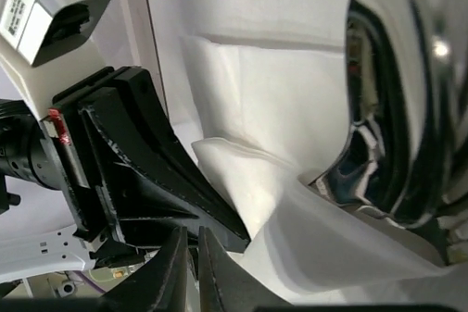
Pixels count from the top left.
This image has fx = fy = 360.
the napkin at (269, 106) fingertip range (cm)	6.3
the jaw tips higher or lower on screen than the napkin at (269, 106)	lower
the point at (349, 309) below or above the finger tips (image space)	below
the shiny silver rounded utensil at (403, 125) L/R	right
